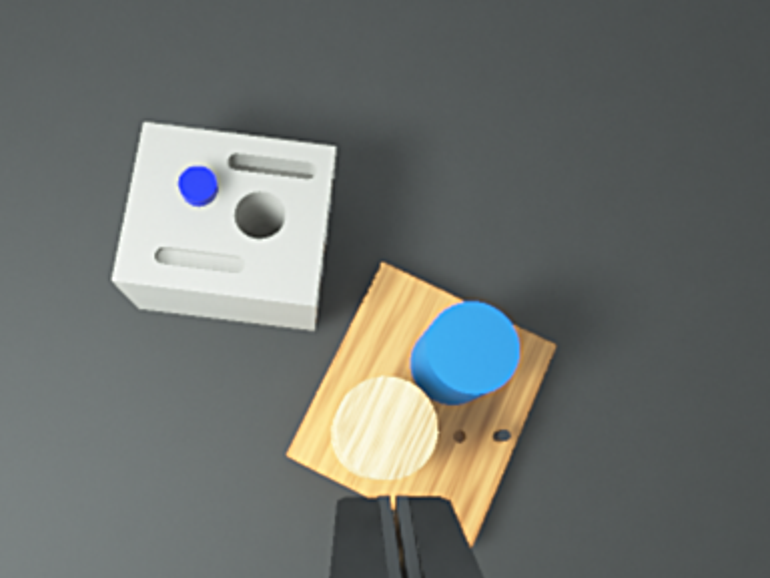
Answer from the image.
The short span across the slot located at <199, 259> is 0.8 centimeters.
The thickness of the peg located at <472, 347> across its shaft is 3.9 centimeters.
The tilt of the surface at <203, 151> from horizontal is 0°.
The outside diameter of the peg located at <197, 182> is 1.6 centimeters.
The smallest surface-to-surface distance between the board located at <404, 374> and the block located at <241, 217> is 1.5 centimeters.
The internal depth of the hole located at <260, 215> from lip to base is 3.9 centimeters.
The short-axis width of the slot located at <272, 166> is 0.8 centimeters.
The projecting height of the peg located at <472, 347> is 4.0 centimeters.
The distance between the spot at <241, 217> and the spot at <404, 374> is 10.4 centimeters.
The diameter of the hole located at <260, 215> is 2.2 centimeters.
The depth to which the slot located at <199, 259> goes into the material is 0.4 centimeters.
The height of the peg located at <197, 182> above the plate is 0.7 centimeters.
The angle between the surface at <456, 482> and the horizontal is 0°.
